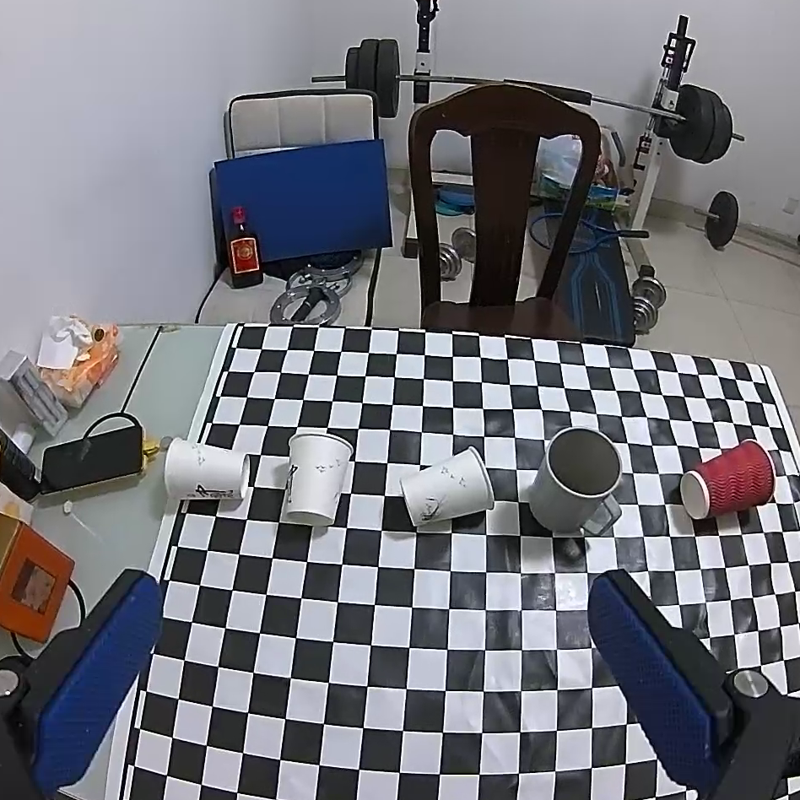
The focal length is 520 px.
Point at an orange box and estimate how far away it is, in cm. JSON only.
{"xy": [9, 574], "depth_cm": 42.1}
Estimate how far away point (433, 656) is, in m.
0.47
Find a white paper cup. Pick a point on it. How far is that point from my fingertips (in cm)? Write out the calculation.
Where the fingertips would meet: pixel (371, 554), depth ≈ 13.1 cm
White paper cup: pixel (318, 456), depth ≈ 54.3 cm
Forward = object depth − fingertip depth = 54.3 − 13.1 = 41.2 cm
Right of the fingertips ≈ -5.6 cm
Down from the fingertips ≈ 0.3 cm
Total distance = √(forward² + right² + down²) = √(41.2² + (-5.6)² + 0.3²) = 41.6 cm
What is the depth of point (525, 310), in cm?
122.6
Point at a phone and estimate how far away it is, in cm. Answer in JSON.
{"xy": [103, 456], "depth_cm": 60.0}
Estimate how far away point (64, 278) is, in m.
0.68
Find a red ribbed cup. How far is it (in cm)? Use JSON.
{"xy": [740, 479], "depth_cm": 49.2}
